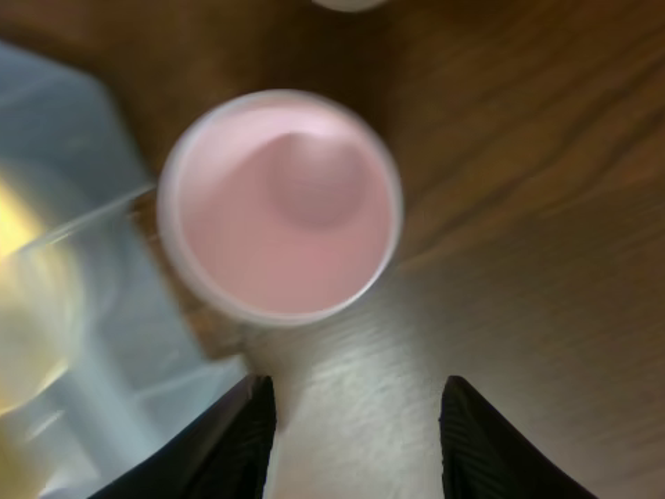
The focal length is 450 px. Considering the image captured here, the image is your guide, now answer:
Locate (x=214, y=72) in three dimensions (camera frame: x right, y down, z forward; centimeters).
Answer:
(-5.7, -8.5, 21.8)

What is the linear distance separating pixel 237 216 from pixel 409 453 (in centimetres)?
17.9

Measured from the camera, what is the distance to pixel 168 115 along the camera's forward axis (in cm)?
22.6

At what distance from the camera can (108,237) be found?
21.6cm

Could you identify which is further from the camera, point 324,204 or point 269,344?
point 269,344

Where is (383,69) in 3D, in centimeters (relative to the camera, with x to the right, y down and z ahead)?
(2.4, -8.4, 20.9)

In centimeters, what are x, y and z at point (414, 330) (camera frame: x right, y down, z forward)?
(4.5, 4.4, 24.1)

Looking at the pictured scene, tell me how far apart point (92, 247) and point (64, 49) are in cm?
10.5

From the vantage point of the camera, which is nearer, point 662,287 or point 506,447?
point 506,447

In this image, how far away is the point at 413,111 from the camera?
21.2 centimetres

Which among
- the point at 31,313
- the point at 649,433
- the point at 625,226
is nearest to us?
the point at 31,313

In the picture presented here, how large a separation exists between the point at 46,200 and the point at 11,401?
0.303ft

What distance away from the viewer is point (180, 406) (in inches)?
10.62

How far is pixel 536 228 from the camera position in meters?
0.22

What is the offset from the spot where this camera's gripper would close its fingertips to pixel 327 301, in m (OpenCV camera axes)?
(-0.006, -0.017, 0.060)

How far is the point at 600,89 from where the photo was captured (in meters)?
0.20

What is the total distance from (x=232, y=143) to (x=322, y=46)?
8.6 centimetres

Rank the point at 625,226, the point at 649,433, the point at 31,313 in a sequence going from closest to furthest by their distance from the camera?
the point at 31,313 → the point at 625,226 → the point at 649,433

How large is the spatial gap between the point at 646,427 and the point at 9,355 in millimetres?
322

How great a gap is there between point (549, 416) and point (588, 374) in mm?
32

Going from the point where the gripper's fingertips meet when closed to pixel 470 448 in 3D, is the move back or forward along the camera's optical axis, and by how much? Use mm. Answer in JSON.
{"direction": "back", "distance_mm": 18}

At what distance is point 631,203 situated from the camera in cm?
21.1

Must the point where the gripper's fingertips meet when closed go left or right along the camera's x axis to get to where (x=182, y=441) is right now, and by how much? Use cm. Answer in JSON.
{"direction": "left", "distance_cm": 2.7}

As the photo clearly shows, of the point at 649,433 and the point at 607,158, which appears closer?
the point at 607,158

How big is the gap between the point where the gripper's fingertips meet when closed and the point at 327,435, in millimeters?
186

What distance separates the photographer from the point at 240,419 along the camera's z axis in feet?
0.29

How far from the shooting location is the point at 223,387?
0.26 m
